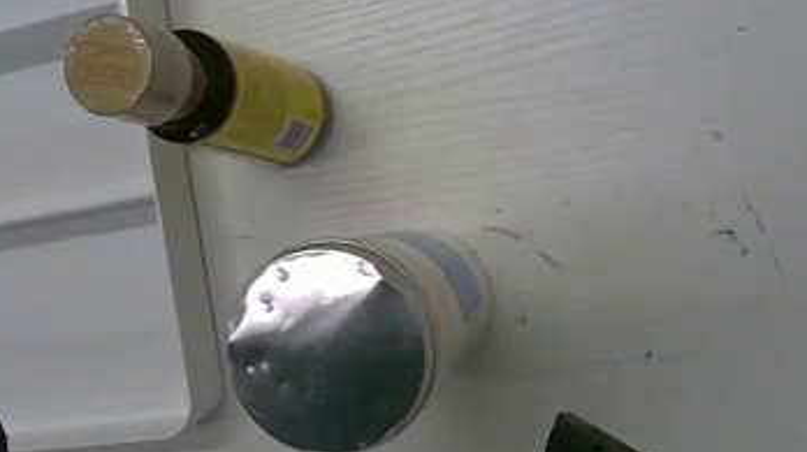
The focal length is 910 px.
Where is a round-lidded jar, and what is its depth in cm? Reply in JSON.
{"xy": [349, 330], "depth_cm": 23.7}
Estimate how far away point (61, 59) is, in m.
0.413
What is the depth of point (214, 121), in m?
0.290
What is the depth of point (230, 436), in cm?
41.8
